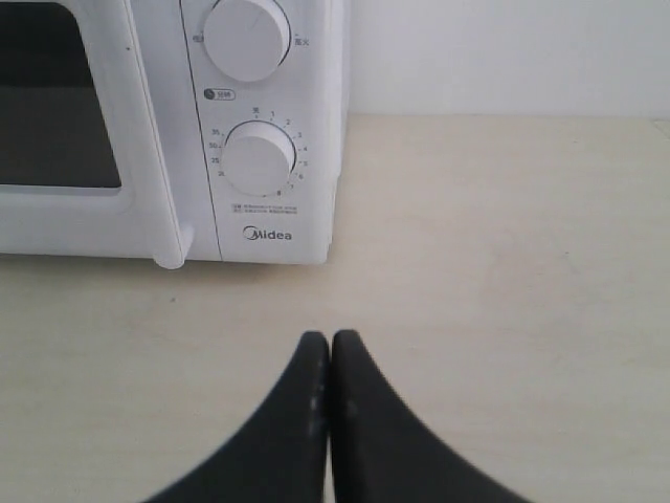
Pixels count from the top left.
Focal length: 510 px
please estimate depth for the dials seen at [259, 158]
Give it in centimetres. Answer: 32.4 cm
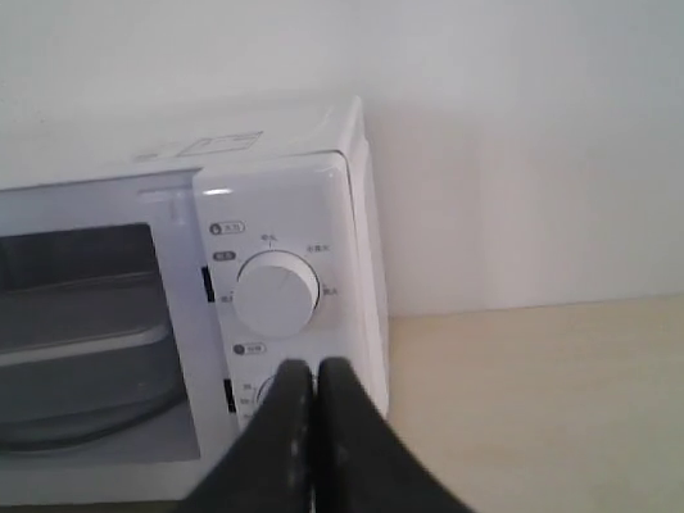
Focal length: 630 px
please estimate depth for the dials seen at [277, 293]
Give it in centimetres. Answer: 33.5 cm
